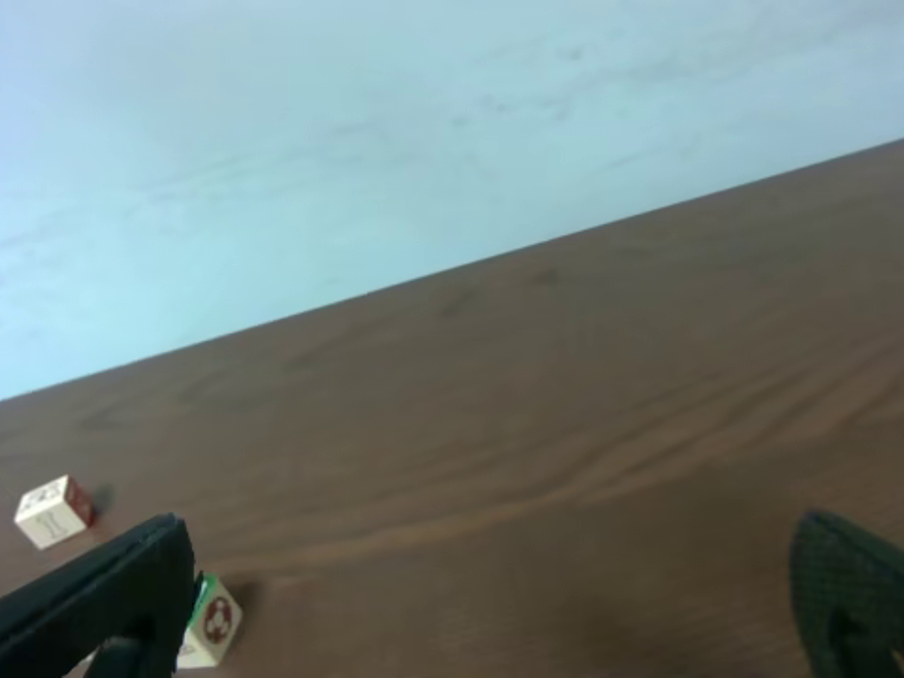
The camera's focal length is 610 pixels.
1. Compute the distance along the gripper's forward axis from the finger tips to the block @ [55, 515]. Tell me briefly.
Estimated 9.4 inches.
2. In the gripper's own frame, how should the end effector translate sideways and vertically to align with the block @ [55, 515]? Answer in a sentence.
The gripper should go 11.0 inches to the left and 7.9 inches down.
